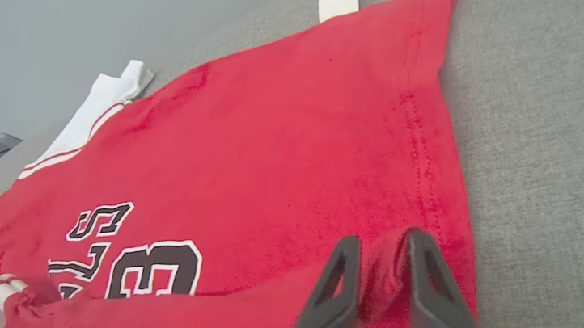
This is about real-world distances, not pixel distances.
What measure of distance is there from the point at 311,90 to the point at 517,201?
12.2 cm

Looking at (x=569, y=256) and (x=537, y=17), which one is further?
(x=537, y=17)

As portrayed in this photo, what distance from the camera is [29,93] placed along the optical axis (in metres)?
0.92

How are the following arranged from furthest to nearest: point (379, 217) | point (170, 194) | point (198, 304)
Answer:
point (170, 194)
point (198, 304)
point (379, 217)

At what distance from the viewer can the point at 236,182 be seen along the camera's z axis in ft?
0.73

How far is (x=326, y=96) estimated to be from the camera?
206mm

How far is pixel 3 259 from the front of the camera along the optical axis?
341 millimetres

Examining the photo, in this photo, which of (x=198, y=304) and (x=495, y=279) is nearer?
(x=495, y=279)

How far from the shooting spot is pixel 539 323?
4.38 inches

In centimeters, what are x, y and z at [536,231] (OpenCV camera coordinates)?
(8.3, 2.3, 12.2)

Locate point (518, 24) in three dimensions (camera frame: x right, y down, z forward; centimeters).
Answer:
(9.8, -6.2, 16.0)

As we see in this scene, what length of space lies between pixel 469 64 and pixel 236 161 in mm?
132

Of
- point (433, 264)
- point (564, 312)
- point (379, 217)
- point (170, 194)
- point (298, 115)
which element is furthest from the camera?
point (170, 194)

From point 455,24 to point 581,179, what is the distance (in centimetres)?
9.8

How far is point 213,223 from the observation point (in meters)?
0.22

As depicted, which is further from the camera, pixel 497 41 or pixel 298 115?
pixel 298 115

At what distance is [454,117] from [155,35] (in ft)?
2.17

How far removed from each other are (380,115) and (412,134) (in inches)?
0.80

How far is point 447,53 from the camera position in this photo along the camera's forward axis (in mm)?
176

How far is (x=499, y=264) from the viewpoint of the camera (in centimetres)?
12.5

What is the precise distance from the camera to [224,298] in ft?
0.57

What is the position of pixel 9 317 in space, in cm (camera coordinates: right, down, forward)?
(-17.2, 9.5, 27.8)

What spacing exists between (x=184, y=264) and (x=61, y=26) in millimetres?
658
